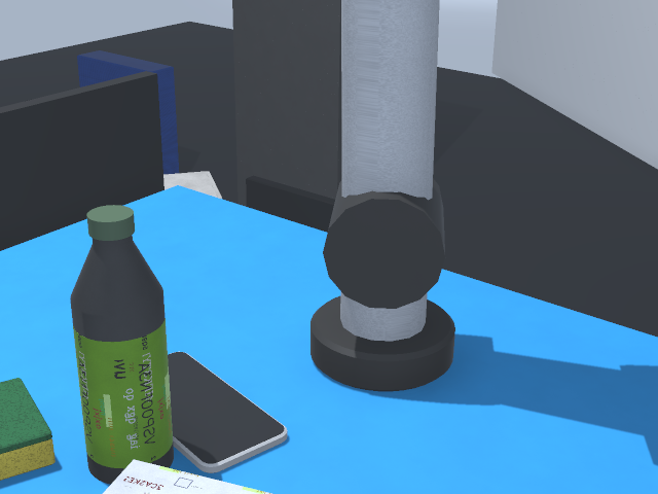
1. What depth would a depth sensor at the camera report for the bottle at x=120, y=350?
around 650 mm
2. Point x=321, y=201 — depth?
around 2939 mm
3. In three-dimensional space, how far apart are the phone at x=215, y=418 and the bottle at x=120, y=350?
around 135 mm
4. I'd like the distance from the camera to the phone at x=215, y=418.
around 758 mm
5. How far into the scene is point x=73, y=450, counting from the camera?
around 732 mm
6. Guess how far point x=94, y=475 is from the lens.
around 703 mm
